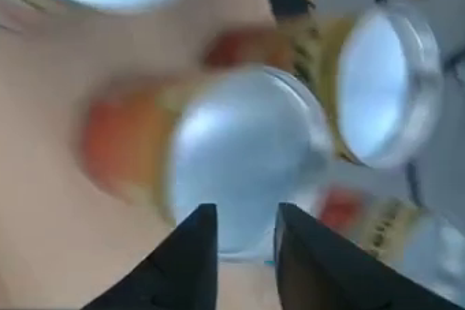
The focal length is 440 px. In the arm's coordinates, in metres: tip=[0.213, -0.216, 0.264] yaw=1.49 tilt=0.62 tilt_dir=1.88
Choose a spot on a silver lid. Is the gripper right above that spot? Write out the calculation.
Silver lid: pixel (250, 157)
Spot straight below the gripper: (149, 184)
Error right in the image: about 0.027 m
Error up in the image: about 0.009 m
Image right, in the arm's axes = (cos(yaw), sin(yaw)) = (cos(1.49), sin(1.49)) = (0.081, 0.997)
Image up, in the arm's axes = (-sin(yaw), cos(yaw)) = (-0.997, 0.081)
Move = error right * image right + error up * image up = 0.027 * (0.081, 0.997) + 0.009 * (-0.997, 0.081) = (-0.007, 0.028) m
Goal = tip + move = (0.213, -0.216) + (-0.007, 0.028) = (0.206, -0.188) m
Distance to move = sqrt((-0.007)^2 + 0.028^2) = 0.029 m
Lined up (within 0.02 m)? 0.029 >= 0.02, so no
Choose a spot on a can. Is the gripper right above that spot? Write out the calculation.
Can: pixel (215, 138)
Spot straight below the gripper: (149, 184)
Error right in the image: about 0.015 m
Error up in the image: about 0.016 m
Image right, in the arm's axes = (cos(yaw), sin(yaw)) = (cos(1.49), sin(1.49)) = (0.081, 0.997)
Image up, in the arm's axes = (-sin(yaw), cos(yaw)) = (-0.997, 0.081)
Move = error right * image right + error up * image up = 0.015 * (0.081, 0.997) + 0.016 * (-0.997, 0.081) = (-0.015, 0.016) m
Goal = tip + move = (0.213, -0.216) + (-0.015, 0.016) = (0.198, -0.200) m
Distance to move = sqrt((-0.015)^2 + 0.016^2) = 0.022 m
Lined up (within 0.02 m)? 0.022 >= 0.02, so no
